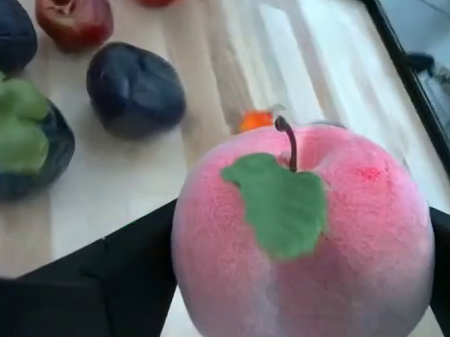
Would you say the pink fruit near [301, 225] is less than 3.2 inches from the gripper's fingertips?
Yes.
